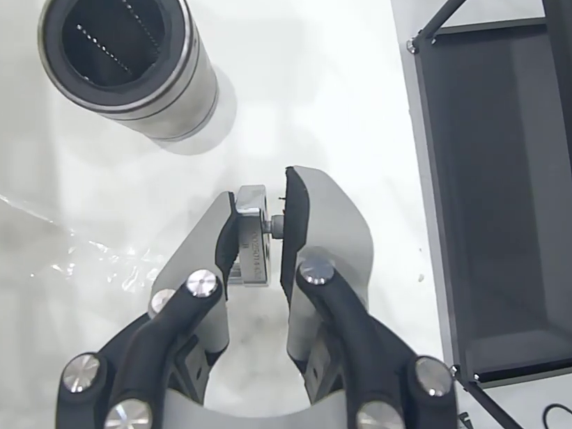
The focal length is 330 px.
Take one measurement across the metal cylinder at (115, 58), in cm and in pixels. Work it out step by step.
True size ~ 4.9 cm
Endpoints: (53, 83), (195, 27)
Size in pixels = sqrt((195 - 53)**2 + (83 - 27)**2) = 153 px
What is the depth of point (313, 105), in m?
0.172
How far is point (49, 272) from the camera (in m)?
0.175
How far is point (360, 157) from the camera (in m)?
0.173
